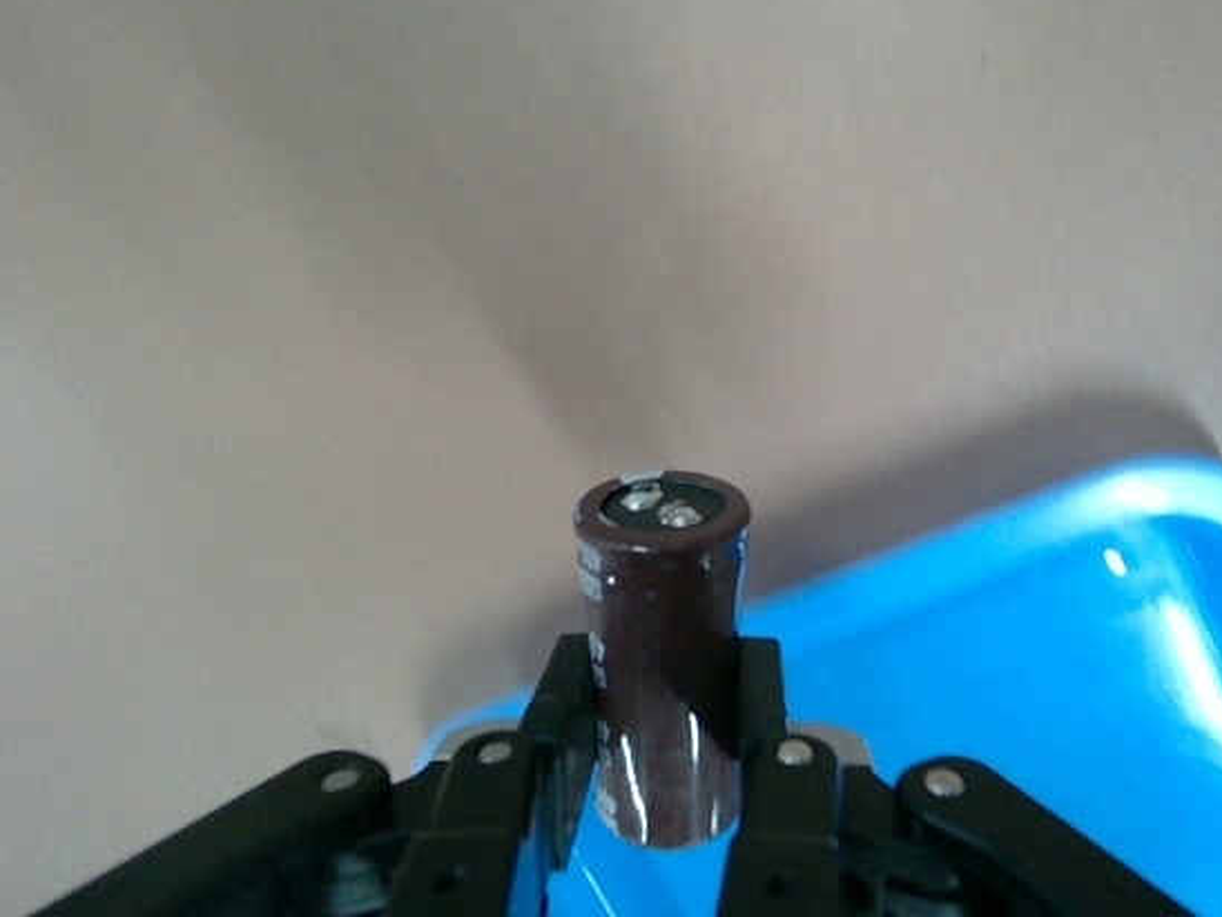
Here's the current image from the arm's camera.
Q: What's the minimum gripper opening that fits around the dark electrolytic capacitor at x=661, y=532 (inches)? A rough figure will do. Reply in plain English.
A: That'd be about 1 inch.
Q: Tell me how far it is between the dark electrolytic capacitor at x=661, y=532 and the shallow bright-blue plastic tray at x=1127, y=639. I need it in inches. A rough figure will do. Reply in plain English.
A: It comes to 7 inches.
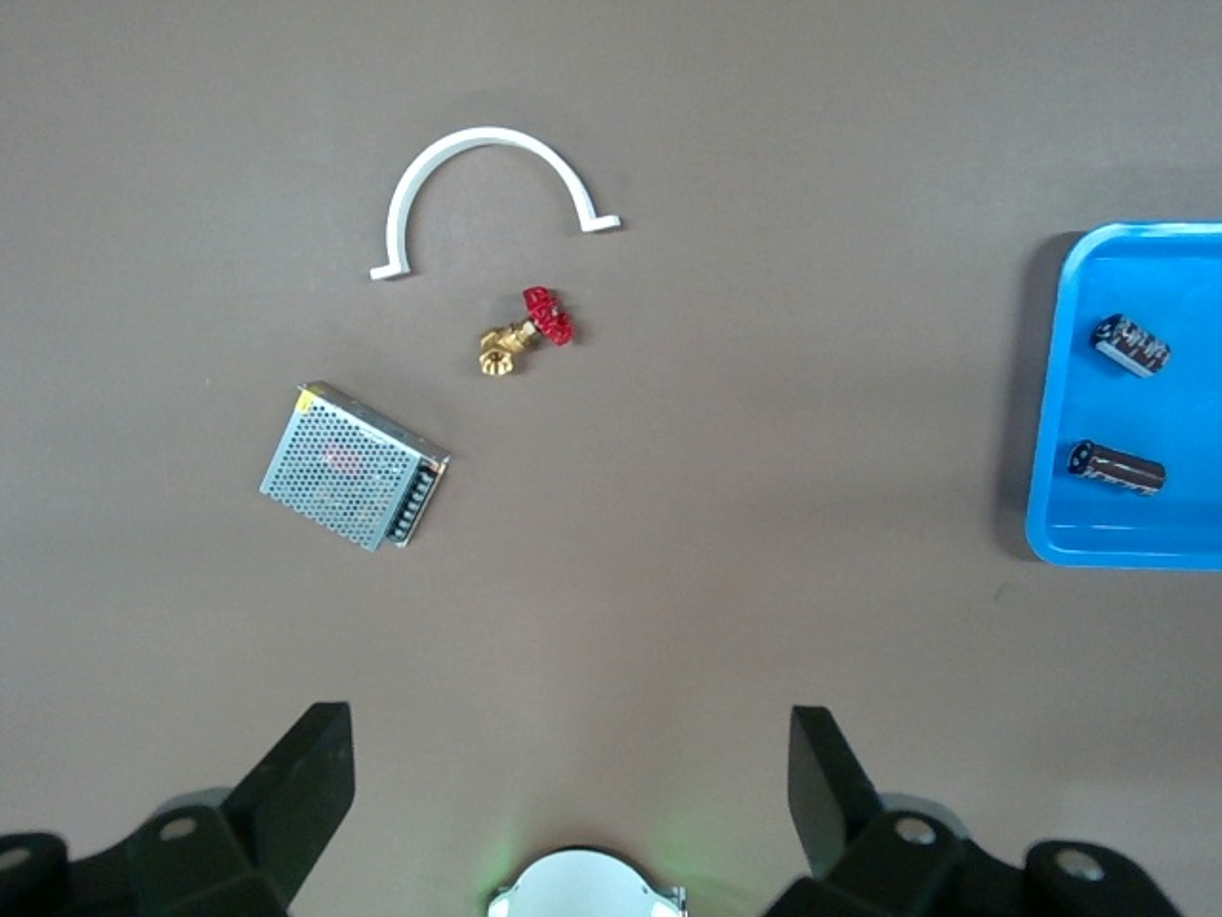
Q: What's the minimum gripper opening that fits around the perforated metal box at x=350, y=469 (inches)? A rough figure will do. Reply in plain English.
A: That'd be about 5 inches.
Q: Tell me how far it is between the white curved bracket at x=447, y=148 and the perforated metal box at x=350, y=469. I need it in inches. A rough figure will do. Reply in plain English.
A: It comes to 10 inches.
